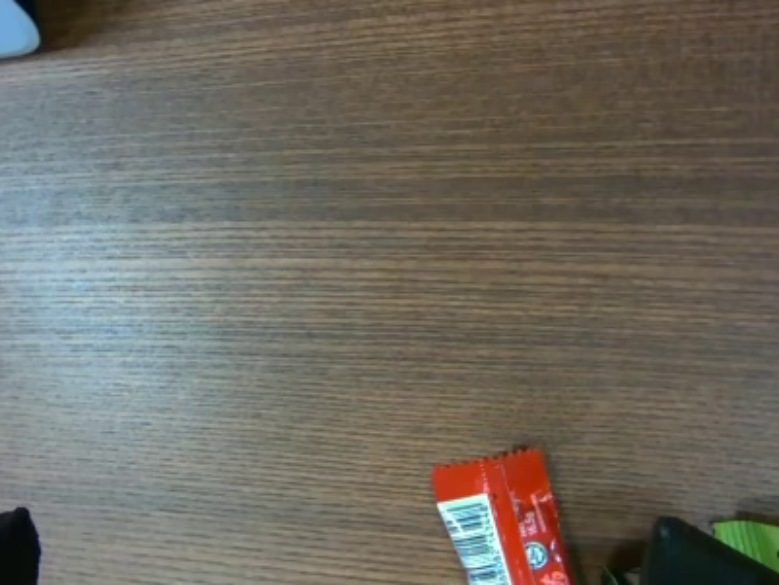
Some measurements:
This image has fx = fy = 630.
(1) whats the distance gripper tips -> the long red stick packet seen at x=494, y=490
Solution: Looks like 0.108 meters.
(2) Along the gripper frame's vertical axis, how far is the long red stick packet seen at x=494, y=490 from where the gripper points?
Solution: Go 0.056 meters down.
